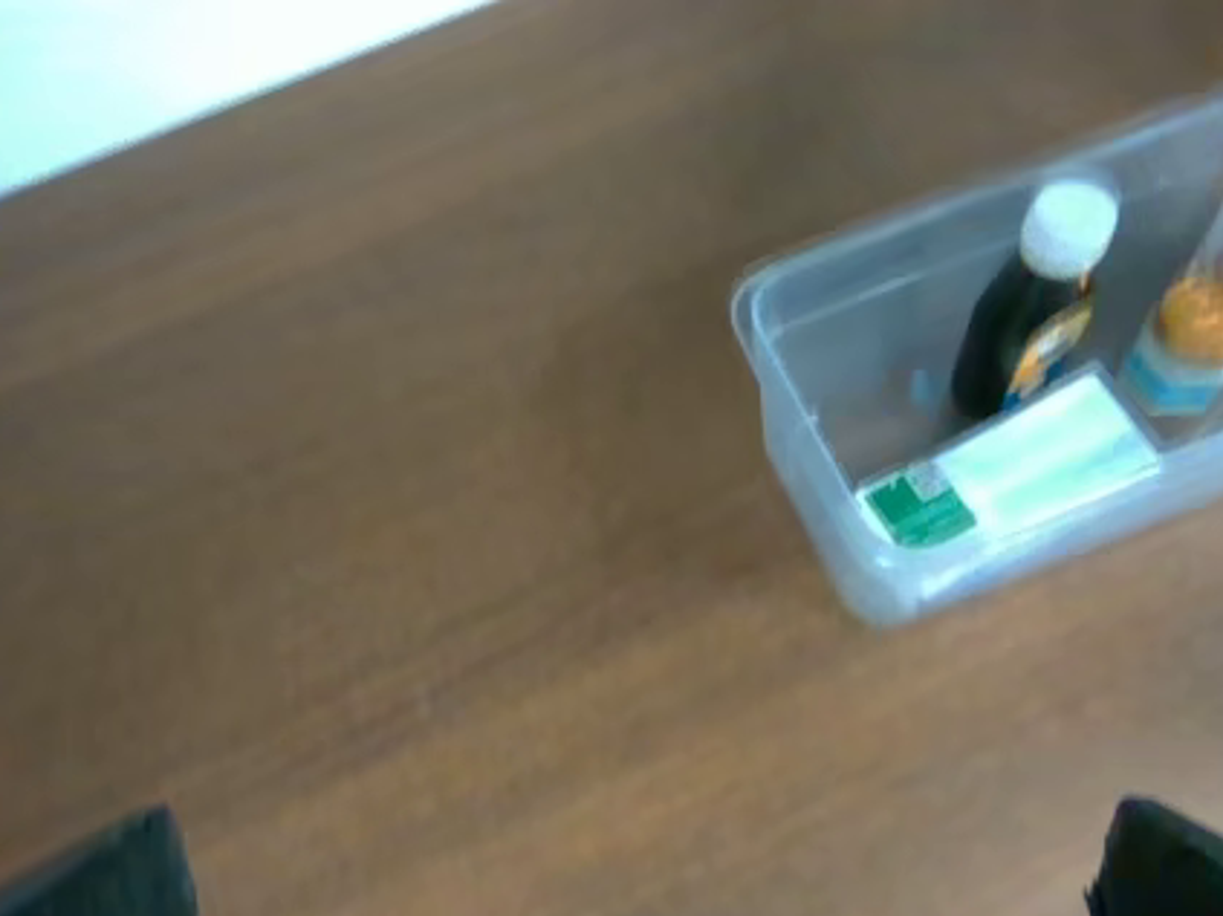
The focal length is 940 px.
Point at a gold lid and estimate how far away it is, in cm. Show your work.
Location: (1207, 322)
Edge pixels: (1192, 363), (1221, 285)
Apparent size = sqrt((1221 - 1192)^2 + (363 - 285)^2) = 83 px
Actual size: about 3.6 cm
Distance from the camera = focal length * actual size / apparent size = 940 * 3.6 / 83 = 40.8 cm
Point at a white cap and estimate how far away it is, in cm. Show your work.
Location: (1071, 218)
Edge pixels: (1051, 279), (1083, 183)
Apparent size = sqrt((1083 - 1051)^2 + (279 - 183)^2) = 101 px
Actual size: about 3.5 cm
Distance from the camera = focal length * actual size / apparent size = 940 * 3.5 / 101 = 32.6 cm
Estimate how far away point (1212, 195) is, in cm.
40.8
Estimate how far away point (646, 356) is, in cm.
46.9
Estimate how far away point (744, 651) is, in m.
0.400
